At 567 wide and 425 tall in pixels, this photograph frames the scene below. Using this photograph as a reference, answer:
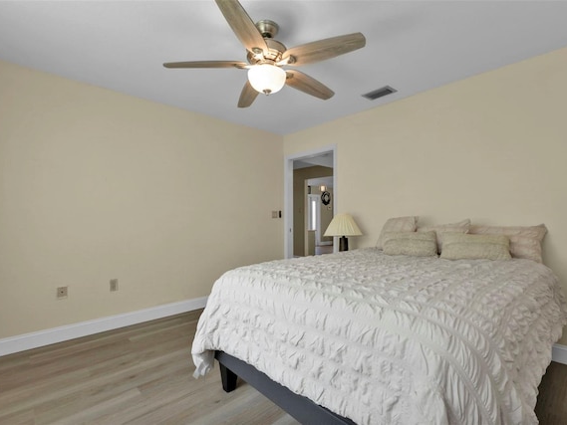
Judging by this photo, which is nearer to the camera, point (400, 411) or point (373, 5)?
point (400, 411)

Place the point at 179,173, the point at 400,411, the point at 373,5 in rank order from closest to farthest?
the point at 400,411 < the point at 373,5 < the point at 179,173

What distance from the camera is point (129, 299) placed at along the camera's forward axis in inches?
124

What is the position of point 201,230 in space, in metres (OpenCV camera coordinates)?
(-1.07, 0.23, 3.75)

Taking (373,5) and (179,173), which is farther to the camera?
(179,173)

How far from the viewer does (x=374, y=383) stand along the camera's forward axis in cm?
105

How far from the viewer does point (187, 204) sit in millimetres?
3623

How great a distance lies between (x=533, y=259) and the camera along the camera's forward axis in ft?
6.94

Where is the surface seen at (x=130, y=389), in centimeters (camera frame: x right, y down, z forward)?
(-101, 116, 189)

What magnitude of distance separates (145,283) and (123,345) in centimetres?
82

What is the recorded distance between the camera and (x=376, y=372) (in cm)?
104

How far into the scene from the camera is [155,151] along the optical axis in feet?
11.0

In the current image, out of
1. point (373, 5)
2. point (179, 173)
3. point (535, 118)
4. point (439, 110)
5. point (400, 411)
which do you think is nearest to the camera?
point (400, 411)

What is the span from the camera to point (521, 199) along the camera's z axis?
2410 mm

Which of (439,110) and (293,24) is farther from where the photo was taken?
(439,110)

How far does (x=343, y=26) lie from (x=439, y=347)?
2061mm

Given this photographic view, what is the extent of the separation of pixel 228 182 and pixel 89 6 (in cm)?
241

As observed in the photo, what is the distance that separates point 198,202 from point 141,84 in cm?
147

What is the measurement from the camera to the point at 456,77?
2.72m

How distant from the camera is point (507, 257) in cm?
209

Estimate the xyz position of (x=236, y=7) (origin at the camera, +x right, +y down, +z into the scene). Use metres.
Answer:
(-0.23, -1.02, 1.42)

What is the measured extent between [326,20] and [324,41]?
37 centimetres

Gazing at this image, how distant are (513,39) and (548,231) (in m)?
1.54
